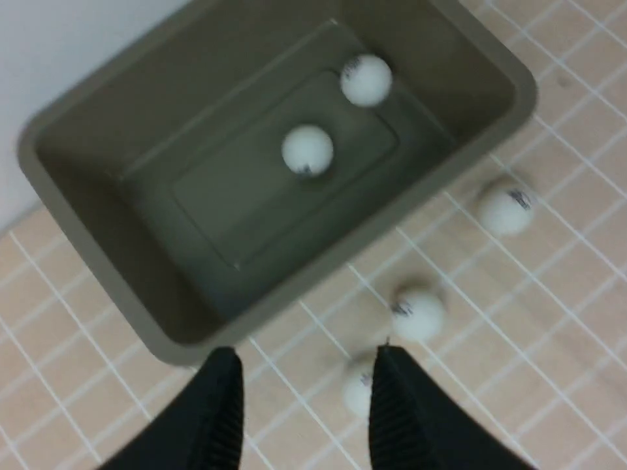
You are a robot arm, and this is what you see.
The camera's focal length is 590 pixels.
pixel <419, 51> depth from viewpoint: 461 millimeters
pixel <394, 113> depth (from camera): 488 millimeters
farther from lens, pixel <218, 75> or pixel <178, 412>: pixel <218, 75>
